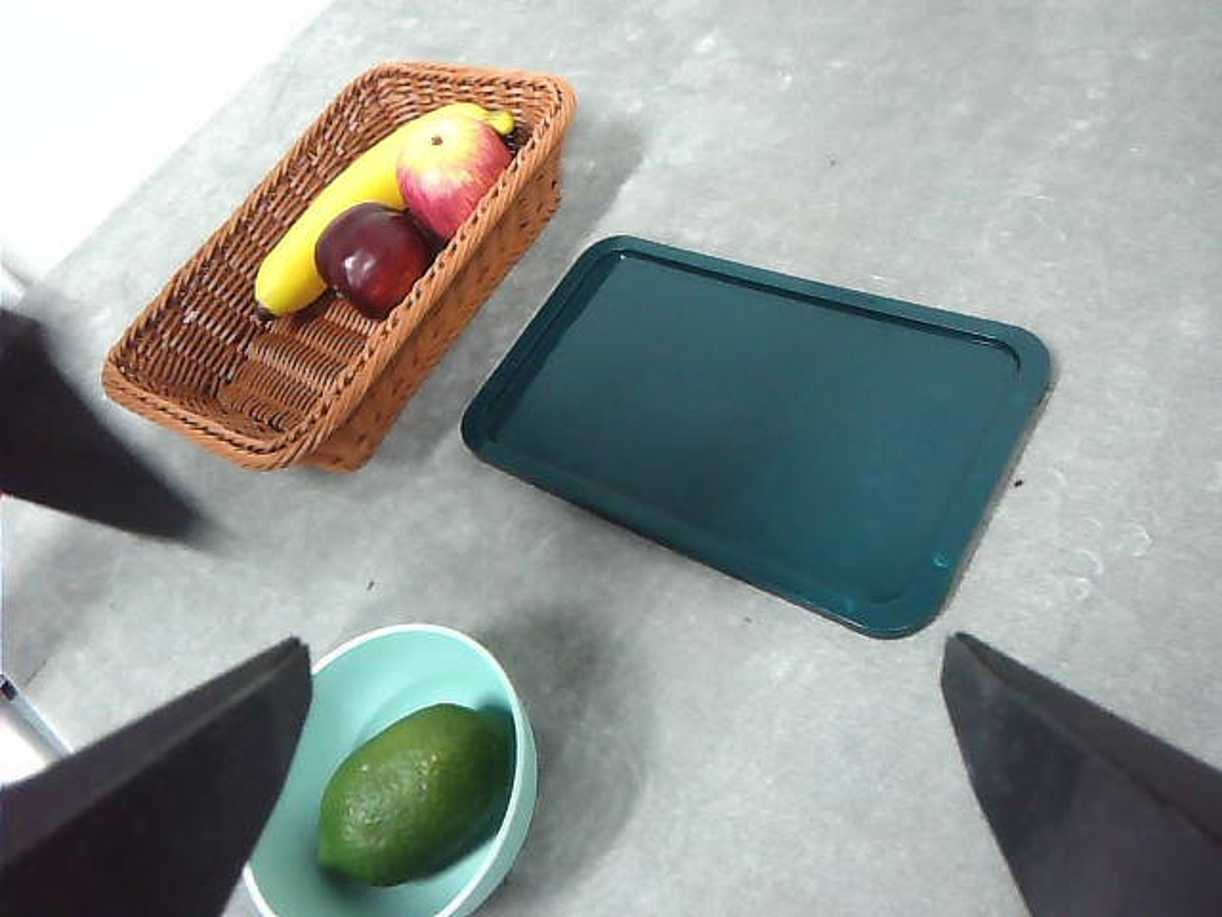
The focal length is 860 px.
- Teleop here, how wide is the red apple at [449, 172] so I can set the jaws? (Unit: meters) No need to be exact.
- About 0.07 m, judging by the image.
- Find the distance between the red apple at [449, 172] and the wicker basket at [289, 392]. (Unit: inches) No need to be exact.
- ~6 in
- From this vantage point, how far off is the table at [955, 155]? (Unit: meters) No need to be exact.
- I'd say 0.47 m.
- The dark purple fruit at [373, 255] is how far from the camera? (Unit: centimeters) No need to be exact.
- 49 cm from the camera.
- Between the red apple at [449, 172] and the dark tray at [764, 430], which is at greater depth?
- That would be the red apple.
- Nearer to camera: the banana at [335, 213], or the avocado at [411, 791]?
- The closer one is the avocado.
